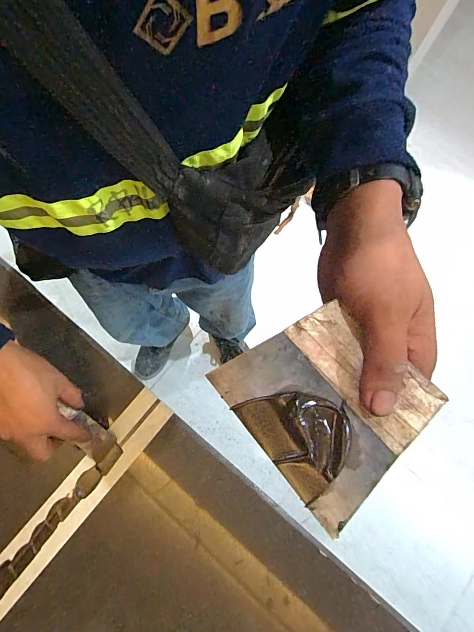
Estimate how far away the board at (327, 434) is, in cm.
20.5
